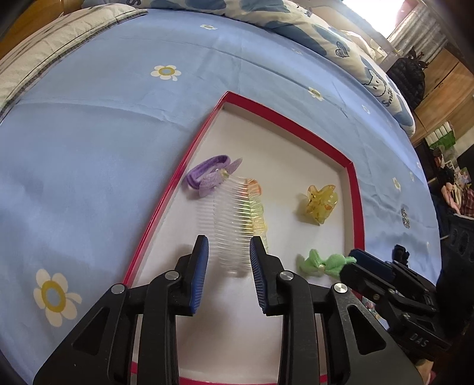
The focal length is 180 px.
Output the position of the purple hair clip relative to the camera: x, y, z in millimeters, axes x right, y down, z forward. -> -12, -21, 153
